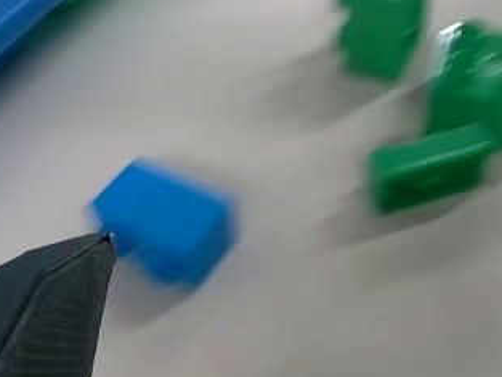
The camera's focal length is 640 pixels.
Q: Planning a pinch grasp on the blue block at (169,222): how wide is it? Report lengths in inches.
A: Best guess: 0.9 inches.
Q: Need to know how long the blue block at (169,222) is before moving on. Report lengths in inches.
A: I make the blue block at (169,222) about 1.4 inches.
